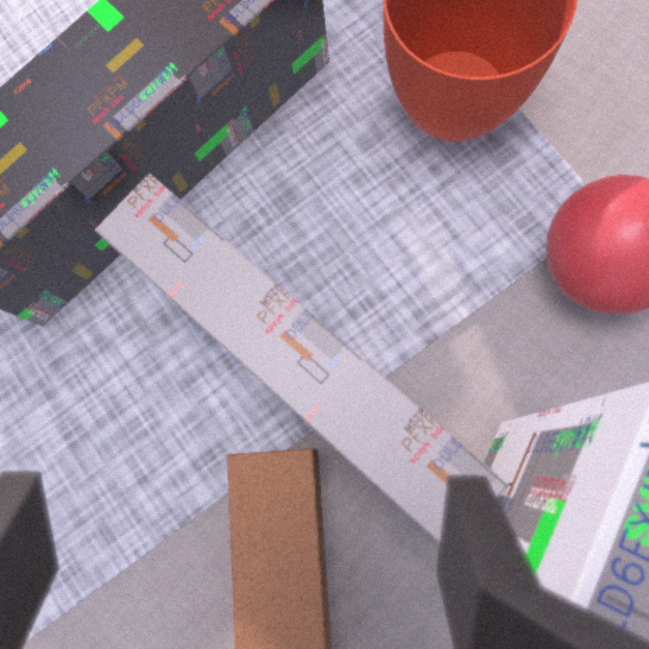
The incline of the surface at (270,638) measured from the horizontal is 0 deg.
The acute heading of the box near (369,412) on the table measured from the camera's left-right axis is 42 deg.
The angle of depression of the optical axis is 78 deg.
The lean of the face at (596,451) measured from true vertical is 0 deg.
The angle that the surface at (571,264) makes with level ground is 66 deg.
